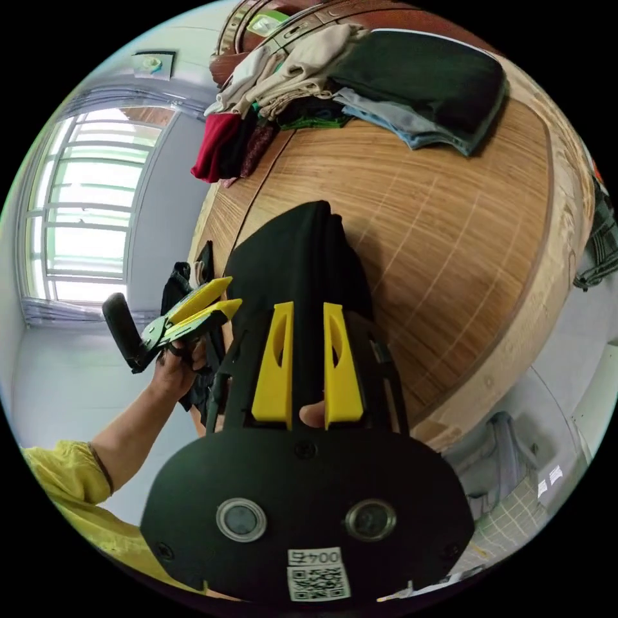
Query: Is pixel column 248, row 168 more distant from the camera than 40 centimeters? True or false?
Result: true
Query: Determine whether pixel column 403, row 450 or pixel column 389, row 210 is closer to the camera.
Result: pixel column 403, row 450
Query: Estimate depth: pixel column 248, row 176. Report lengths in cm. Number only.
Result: 52.6
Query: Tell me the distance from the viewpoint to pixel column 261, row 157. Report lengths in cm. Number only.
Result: 48.2
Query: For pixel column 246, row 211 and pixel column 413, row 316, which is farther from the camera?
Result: pixel column 246, row 211
